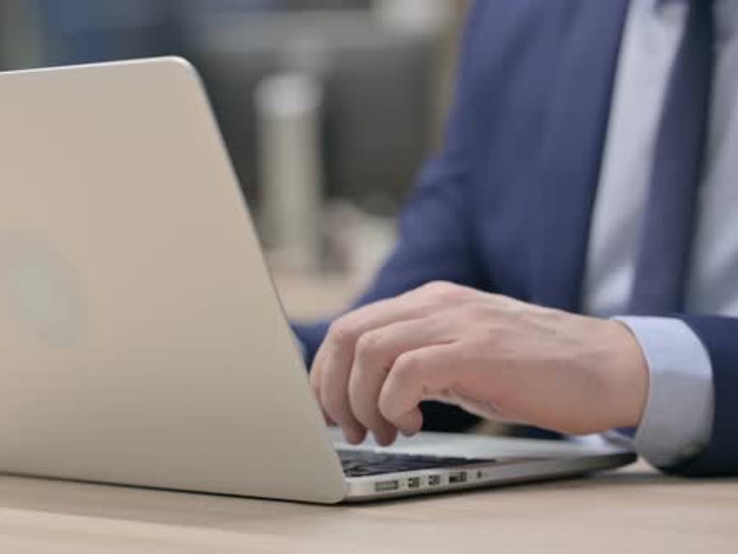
dist the laptop at (92, 292) to the white shirt cuff at (673, 391): 0.272 metres
